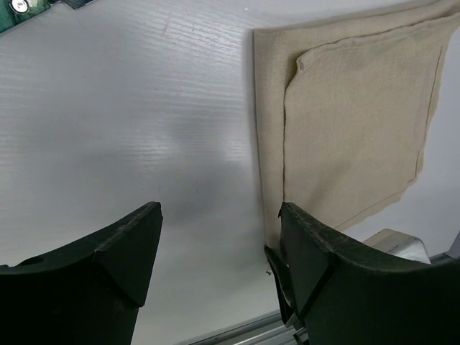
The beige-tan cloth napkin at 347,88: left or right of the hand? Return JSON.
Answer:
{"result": "right"}
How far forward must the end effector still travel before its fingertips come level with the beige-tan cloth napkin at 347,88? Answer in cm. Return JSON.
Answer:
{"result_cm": 15.2}
